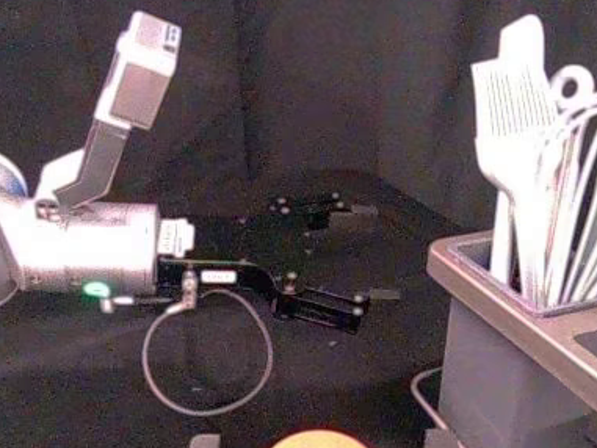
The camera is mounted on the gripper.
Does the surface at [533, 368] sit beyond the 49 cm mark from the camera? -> No.
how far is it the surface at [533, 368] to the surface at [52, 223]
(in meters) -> 0.266 m.
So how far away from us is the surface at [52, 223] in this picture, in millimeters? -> 354 mm.
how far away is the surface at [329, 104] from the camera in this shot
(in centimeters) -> 84.4 cm.
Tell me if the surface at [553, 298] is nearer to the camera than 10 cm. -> No.
